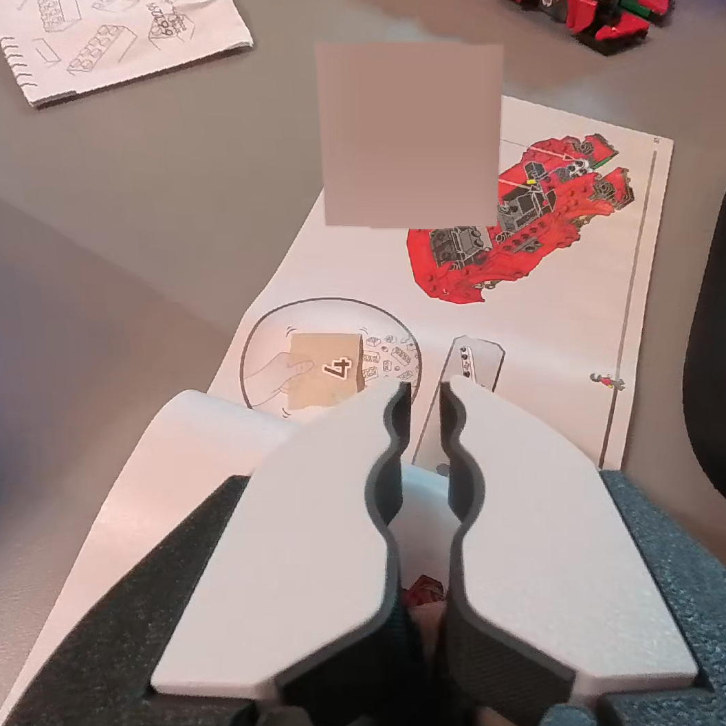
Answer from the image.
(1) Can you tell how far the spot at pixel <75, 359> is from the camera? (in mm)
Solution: Close to 187 mm.
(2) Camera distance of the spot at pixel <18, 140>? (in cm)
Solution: It's about 23.9 cm away.
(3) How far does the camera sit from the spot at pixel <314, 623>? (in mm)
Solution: It's about 69 mm away.
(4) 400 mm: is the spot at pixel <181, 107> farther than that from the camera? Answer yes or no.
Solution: no
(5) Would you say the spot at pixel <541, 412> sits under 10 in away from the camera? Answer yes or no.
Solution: yes
